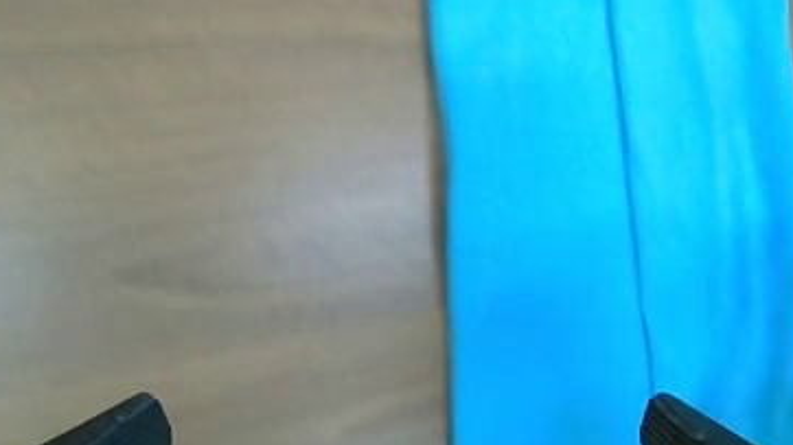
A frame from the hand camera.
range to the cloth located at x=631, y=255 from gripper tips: 23.9 cm.
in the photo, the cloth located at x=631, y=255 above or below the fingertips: Above.
